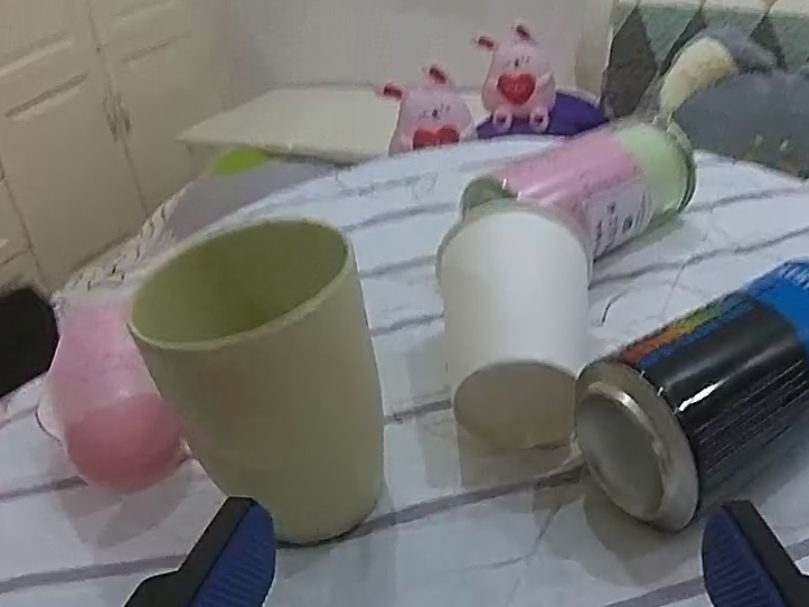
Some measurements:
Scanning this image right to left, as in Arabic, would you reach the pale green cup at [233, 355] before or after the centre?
After.
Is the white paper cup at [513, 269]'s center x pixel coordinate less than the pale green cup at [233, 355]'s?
No.
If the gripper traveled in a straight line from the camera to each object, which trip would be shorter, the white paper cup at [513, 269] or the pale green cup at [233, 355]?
The pale green cup.
